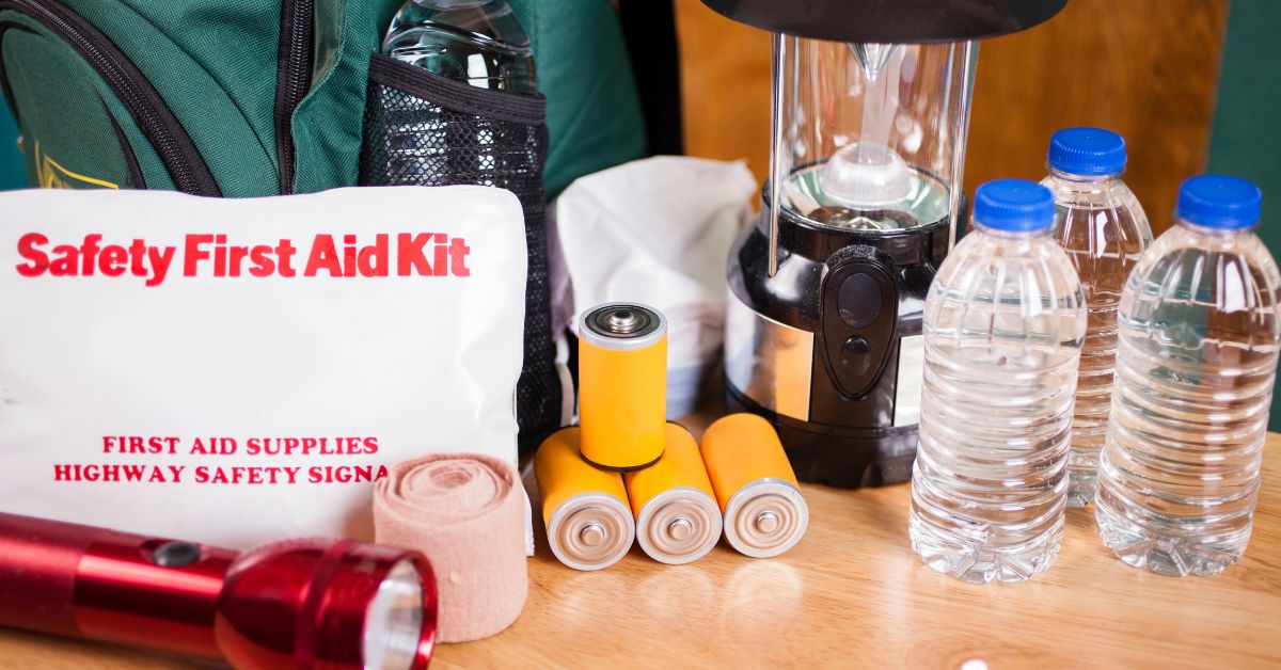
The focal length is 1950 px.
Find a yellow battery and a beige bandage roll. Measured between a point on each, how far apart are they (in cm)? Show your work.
Yellow battery: pixel (622, 384), depth ≈ 75.0 cm
Beige bandage roll: pixel (460, 536), depth ≈ 69.4 cm
Offset in the image plane ≈ 7.8 cm
Depth offset = 75.0 − 69.4 = 5.6 cm
Straight-line distance = √(offset in the image plane² + depth offset²) = √(7.8² + 5.6²) = 9.6 cm
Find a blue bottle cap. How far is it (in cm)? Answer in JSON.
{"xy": [1087, 152], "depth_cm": 74.0}
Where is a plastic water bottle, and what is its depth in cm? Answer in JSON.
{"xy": [998, 391], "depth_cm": 74.4}
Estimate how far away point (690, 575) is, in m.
0.753
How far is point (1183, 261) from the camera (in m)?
0.713
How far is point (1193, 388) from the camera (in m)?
0.733
